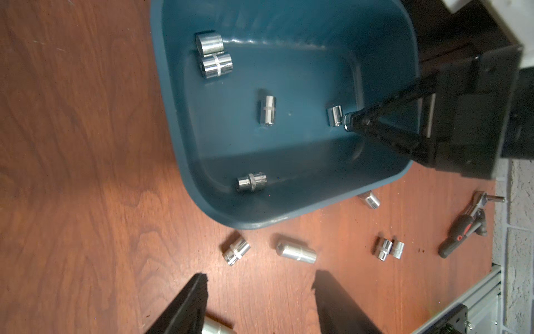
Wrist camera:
Operator: Does the silver socket at 290,249 fall outside a 8 cm radius around the gripper's fingertips?
Robot: Yep.
Operator: Would the short socket at 384,244 need to be moved right to sit directly in line with the unmoving gripper?
Robot: Nope.
Operator: If we drive the gripper forward 30 cm, do the fingertips stop short of the point where they'd be even with the short socket at 384,244?
Robot: Nope.
